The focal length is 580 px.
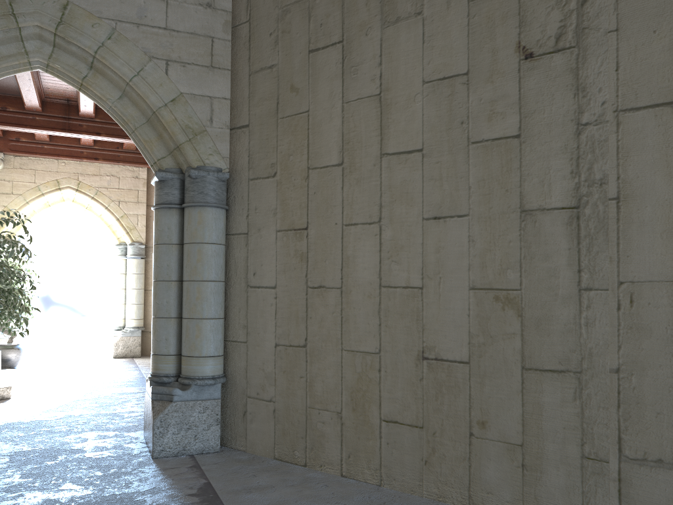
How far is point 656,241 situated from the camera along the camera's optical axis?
87.6 inches

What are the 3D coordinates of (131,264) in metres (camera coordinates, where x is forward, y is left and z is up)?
(8.92, 3.13, 0.23)

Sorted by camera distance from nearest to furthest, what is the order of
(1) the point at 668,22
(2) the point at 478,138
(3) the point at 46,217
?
(1) the point at 668,22, (2) the point at 478,138, (3) the point at 46,217

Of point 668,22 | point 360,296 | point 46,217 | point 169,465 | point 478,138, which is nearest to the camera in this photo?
point 668,22

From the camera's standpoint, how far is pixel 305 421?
10.8 feet

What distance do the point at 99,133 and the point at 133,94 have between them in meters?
4.19

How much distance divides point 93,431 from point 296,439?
5.46ft

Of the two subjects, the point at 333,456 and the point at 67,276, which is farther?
the point at 67,276

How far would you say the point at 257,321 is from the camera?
3.57m

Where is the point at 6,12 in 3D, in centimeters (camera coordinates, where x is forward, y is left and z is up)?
(322, 182, 147)

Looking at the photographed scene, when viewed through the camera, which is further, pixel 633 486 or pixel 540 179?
pixel 540 179

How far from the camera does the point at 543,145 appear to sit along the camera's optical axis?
98.7 inches

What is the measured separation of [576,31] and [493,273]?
107cm

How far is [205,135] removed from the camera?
362 centimetres

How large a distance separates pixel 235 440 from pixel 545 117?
2.57 m

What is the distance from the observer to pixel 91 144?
28.0ft

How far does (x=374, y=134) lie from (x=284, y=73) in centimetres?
81

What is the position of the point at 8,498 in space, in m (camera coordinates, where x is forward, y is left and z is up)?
(2.74, 1.55, -1.03)

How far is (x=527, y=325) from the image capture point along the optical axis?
8.29ft

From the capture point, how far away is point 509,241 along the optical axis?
8.50 ft

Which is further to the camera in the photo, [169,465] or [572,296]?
[169,465]

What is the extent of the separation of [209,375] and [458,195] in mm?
1862

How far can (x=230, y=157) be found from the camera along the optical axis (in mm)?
3773
